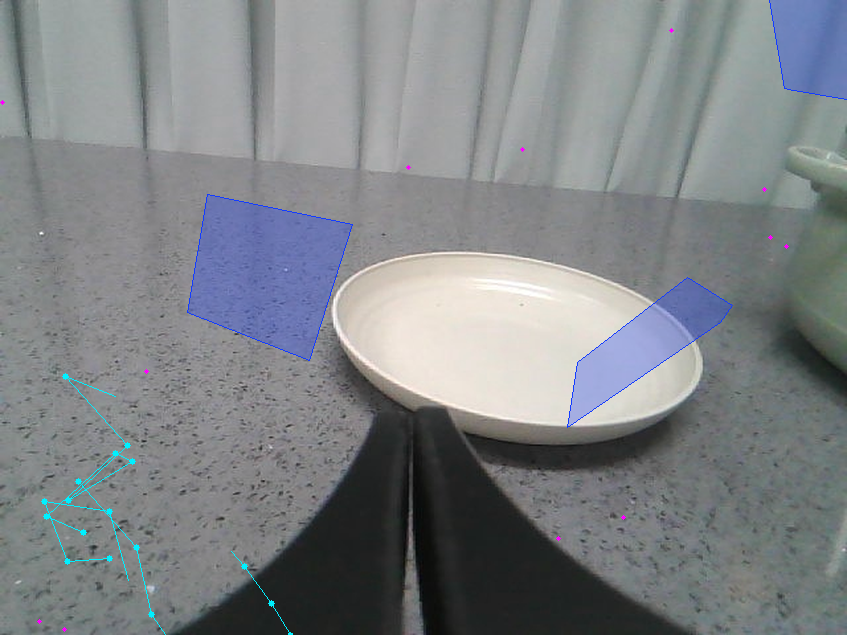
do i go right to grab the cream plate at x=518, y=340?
yes
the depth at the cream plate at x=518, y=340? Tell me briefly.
About 38.4 centimeters.
